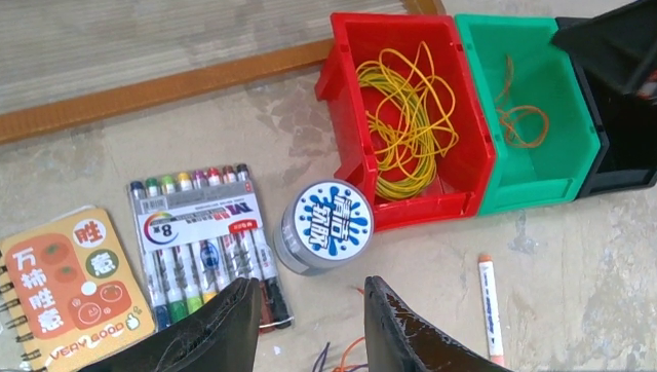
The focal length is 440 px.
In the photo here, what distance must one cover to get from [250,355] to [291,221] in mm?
190

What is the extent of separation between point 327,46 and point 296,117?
74mm

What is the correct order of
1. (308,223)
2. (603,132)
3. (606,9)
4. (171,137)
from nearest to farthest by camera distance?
(308,223) < (171,137) < (603,132) < (606,9)

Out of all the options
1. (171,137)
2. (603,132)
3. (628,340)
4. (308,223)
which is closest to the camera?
(308,223)

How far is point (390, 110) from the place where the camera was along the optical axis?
1.464ft

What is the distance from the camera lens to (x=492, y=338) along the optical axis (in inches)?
15.66

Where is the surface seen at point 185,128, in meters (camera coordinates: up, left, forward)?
(0.049, 0.124, 0.385)

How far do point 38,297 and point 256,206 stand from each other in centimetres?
16.7

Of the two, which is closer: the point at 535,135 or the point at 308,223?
the point at 308,223

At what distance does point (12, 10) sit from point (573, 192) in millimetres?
534

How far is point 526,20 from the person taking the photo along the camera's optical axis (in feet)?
1.426

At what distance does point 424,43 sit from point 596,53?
0.140 meters

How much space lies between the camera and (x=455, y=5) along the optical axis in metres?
0.527

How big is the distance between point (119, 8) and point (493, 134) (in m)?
0.347

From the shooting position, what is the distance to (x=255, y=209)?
1.192ft

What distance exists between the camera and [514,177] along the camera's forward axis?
47.0 cm

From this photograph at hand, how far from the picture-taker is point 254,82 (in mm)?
418

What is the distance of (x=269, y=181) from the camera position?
0.392m

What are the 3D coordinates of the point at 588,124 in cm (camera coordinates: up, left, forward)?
(5.8, -24.6, 41.6)

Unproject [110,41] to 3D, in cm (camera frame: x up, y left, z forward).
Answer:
(12.5, 18.9, 39.1)

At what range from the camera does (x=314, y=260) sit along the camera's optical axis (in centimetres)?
31.6

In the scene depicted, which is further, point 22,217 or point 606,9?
point 606,9

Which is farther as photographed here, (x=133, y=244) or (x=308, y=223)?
(x=133, y=244)
